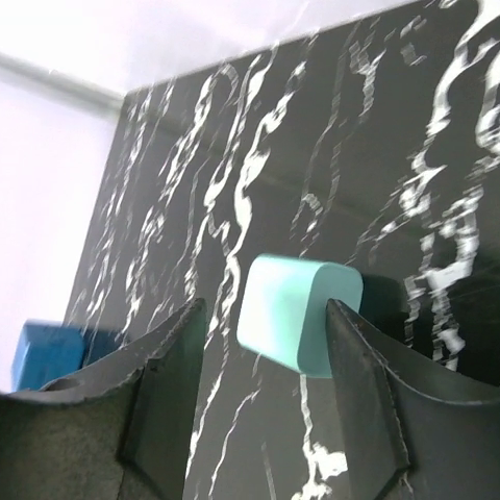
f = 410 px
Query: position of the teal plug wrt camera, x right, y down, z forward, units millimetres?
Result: 10, 22, 152
